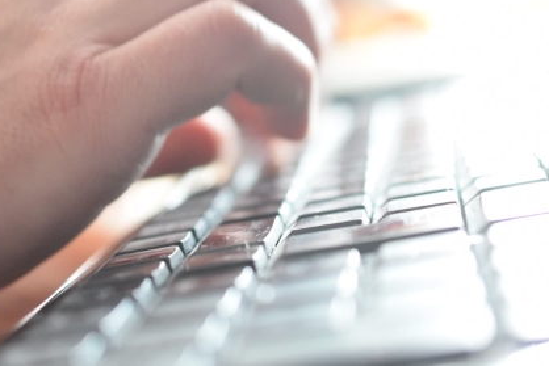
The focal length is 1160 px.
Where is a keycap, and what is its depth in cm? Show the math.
Location: (380, 230)
Endpoints: (286, 248), (460, 215)
Span in the image = sqrt((460 - 286)^2 + (248 - 215)^2) = 177 px
Physical span ≈ 3.3 cm
Distance from the camera = focal length * physical span / span in the image = 1160 * 3.3 / 177 = 21.6 cm
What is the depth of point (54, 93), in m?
0.259
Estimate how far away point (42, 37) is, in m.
0.278
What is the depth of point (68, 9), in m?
0.283
